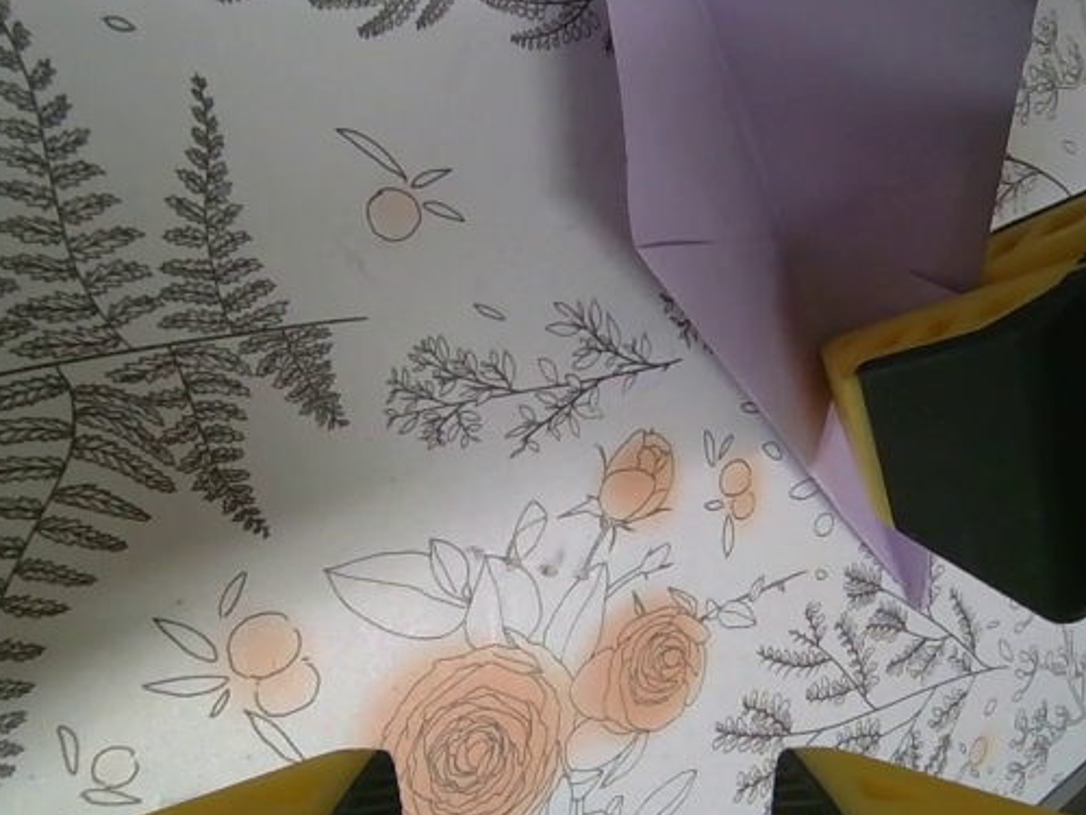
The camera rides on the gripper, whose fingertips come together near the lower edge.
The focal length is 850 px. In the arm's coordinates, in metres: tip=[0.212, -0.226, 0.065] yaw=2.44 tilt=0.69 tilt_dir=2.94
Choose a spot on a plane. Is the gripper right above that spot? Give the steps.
Plane: at (824, 151)
Going straight down, the gripper lands at: (391, 657)
Offset right in the picture ≈ 0.084 m
Offset up in the picture ≈ 0.085 m
Picture right, in the arm's axes = (cos(yaw), sin(yaw)) = (cos(2.44), sin(2.44)) = (-0.764, 0.645)
Picture up, in the arm's axes = (-sin(yaw), cos(yaw)) = (-0.645, -0.764)
Move = offset right · picture right + offset up · picture up = 0.084 · (-0.764, 0.645) + 0.085 · (-0.645, -0.764) = (-0.119, -0.011) m
New position = tip + move = (0.212, -0.226) + (-0.119, -0.011) = (0.093, -0.237) m
Distance to move = √((-0.119)² + (-0.011)²) = 0.120 m
Lined up (within 0.02 m)? 0.120 ≥ 0.02, so no
